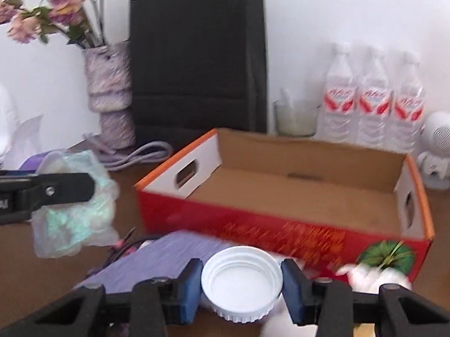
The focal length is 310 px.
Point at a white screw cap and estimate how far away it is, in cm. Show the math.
Position in the image: (241, 278)
Edges: (241, 245), (241, 323)
Apparent span = 323 - 245 = 78 px
True span ≈ 3.7 cm
Depth = focal length × true span / apparent span = 310 × 3.7 / 78 = 14.7 cm
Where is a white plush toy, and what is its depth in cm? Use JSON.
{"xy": [375, 274], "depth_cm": 24.8}
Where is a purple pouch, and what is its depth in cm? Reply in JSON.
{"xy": [158, 255], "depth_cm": 29.9}
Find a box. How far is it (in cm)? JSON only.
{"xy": [283, 226], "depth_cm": 29.9}
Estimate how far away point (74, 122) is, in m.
0.814
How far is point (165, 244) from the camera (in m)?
0.319
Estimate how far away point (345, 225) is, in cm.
39.6
